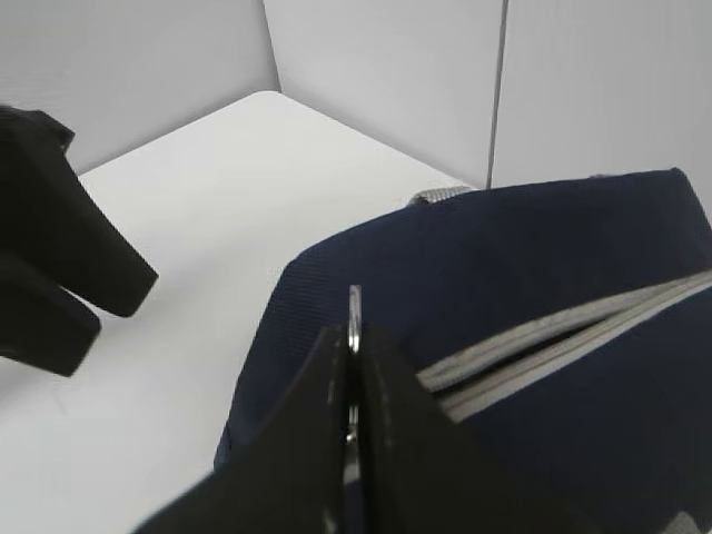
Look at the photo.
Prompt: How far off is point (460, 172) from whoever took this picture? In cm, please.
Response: The camera is separated from point (460, 172) by 60 cm.

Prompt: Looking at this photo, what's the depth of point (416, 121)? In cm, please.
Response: In this image, the depth of point (416, 121) is roughly 62 cm.

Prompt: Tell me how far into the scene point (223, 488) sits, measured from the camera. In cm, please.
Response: From the lens, point (223, 488) is about 6 cm away.

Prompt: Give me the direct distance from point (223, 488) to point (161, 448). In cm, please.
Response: Taking depth into account, point (223, 488) and point (161, 448) are 38 cm apart.

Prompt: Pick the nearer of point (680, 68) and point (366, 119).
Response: Of point (680, 68) and point (366, 119), the one in front from the camera's view is point (680, 68).

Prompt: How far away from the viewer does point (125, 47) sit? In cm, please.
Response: The distance between the camera and point (125, 47) comes out to 67 cm.

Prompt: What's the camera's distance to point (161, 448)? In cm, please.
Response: The camera sees point (161, 448) at a depth of 40 cm.

